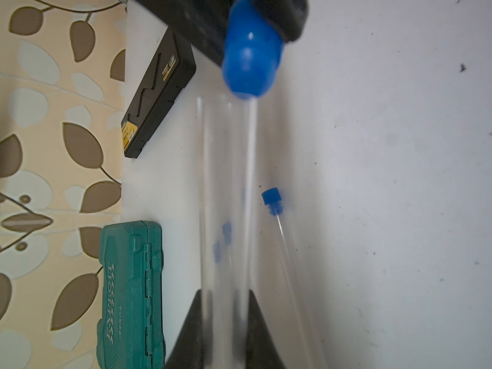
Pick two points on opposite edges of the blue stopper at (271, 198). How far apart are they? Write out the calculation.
Real size ≈ 2.3 cm
Opposite edges: (268, 189), (278, 214)
Size in the image = √((278 − 268)² + (214 − 189)²) = 27 px
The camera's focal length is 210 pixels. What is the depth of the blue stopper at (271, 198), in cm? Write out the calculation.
Depth = focal length × real size ÷ size in the image = 210 × 2.3 ÷ 27 = 17.9 cm
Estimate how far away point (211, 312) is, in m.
0.08
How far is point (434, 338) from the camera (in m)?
0.11
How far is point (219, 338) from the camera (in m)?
0.07
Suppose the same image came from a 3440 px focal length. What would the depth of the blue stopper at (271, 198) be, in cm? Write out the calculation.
Depth = focal length × real size ÷ size in the image = 3440 × 2.3 ÷ 27 = 293.0 cm
